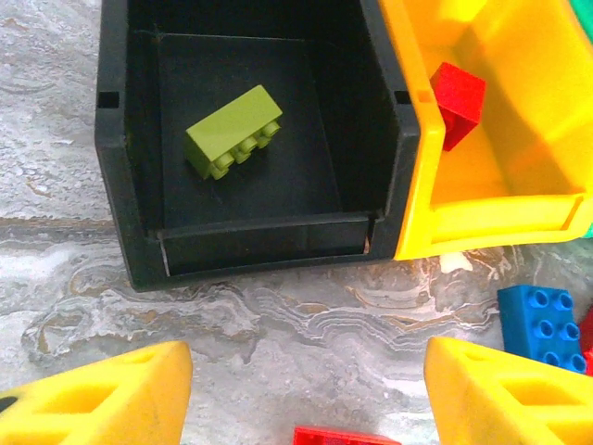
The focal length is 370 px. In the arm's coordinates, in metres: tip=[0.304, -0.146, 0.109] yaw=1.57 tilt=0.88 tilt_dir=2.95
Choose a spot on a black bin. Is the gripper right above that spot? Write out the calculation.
Black bin: pixel (318, 198)
Spot straight below the gripper: (262, 370)
Error right in the picture ≈ 0.028 m
Error up in the picture ≈ 0.093 m
Picture right, in the arm's axes = (cos(yaw), sin(yaw)) = (cos(1.57), sin(1.57)) = (0.001, 1.000)
Picture up, in the arm's axes = (-sin(yaw), cos(yaw)) = (-1.000, 0.001)
Move = error right × picture right + error up × picture up = 0.028 × (0.001, 1.000) + 0.093 × (-1.000, 0.001) = (-0.093, 0.028) m
Target = tip + move = (0.304, -0.146) + (-0.093, 0.028) = (0.211, -0.118) m
Distance to move = √((-0.093)² + 0.028²) = 0.097 m
Lined up (within 0.02 m)? 0.097 ≥ 0.02, so no
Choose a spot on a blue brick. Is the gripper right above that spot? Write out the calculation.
Blue brick: pixel (540, 331)
Spot straight below the gripper: (262, 370)
Error right in the picture ≈ 0.145 m
Error up in the picture ≈ 0.019 m
Picture right, in the arm's axes = (cos(yaw), sin(yaw)) = (cos(1.57), sin(1.57)) = (0.001, 1.000)
Picture up, in the arm's axes = (-sin(yaw), cos(yaw)) = (-1.000, 0.001)
Move = error right × picture right + error up × picture up = 0.145 × (0.001, 1.000) + 0.019 × (-1.000, 0.001) = (-0.019, 0.145) m
Target = tip + move = (0.304, -0.146) + (-0.019, 0.145) = (0.285, -0.001) m
Distance to move = √((-0.019)² + 0.145²) = 0.146 m
Lined up (within 0.02 m)? 0.146 ≥ 0.02, so no
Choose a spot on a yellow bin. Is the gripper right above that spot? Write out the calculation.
Yellow bin: pixel (513, 184)
Spot straight below the gripper: (262, 370)
Error right in the picture ≈ 0.160 m
Error up in the picture ≈ 0.115 m
Picture right, in the arm's axes = (cos(yaw), sin(yaw)) = (cos(1.57), sin(1.57)) = (0.001, 1.000)
Picture up, in the arm's axes = (-sin(yaw), cos(yaw)) = (-1.000, 0.001)
Move = error right × picture right + error up × picture up = 0.160 × (0.001, 1.000) + 0.115 × (-1.000, 0.001) = (-0.115, 0.160) m
Target = tip + move = (0.304, -0.146) + (-0.115, 0.160) = (0.189, 0.014) m
Distance to move = √((-0.115)² + 0.160²) = 0.197 m
Lined up (within 0.02 m)? 0.197 ≥ 0.02, so no
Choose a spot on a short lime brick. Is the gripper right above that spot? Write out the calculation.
Short lime brick: pixel (223, 139)
Spot straight below the gripper: (262, 370)
Error right in the picture ≈ -0.028 m
Error up in the picture ≈ 0.103 m
Picture right, in the arm's axes = (cos(yaw), sin(yaw)) = (cos(1.57), sin(1.57)) = (0.001, 1.000)
Picture up, in the arm's axes = (-sin(yaw), cos(yaw)) = (-1.000, 0.001)
Move = error right × picture right + error up × picture up = -0.028 × (0.001, 1.000) + 0.103 × (-1.000, 0.001) = (-0.103, -0.028) m
Target = tip + move = (0.304, -0.146) + (-0.103, -0.028) = (0.201, -0.174) m
Distance to move = √((-0.103)² + (-0.028)²) = 0.107 m
Lined up (within 0.02 m)? 0.107 ≥ 0.02, so no
